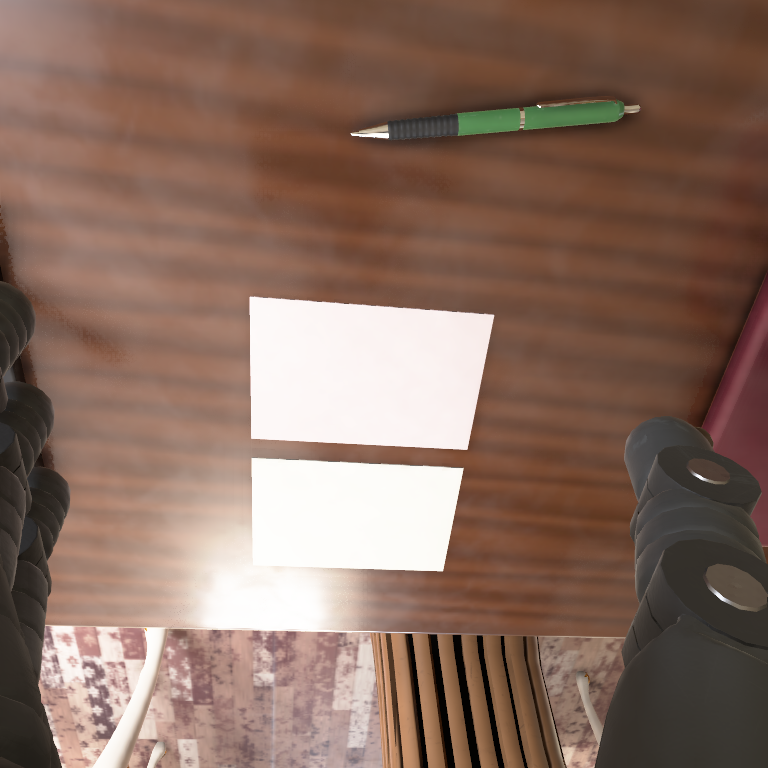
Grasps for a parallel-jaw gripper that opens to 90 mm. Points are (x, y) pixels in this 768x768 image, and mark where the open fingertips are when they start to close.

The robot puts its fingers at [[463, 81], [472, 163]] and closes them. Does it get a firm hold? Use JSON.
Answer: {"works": true}

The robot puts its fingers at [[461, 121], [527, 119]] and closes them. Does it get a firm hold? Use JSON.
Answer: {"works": false, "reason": "too_narrow"}

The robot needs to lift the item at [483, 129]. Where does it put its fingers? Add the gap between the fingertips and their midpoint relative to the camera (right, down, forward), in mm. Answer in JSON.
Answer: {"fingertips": [[493, 156], [494, 83]], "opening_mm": 33, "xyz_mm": [54, -130, 283]}

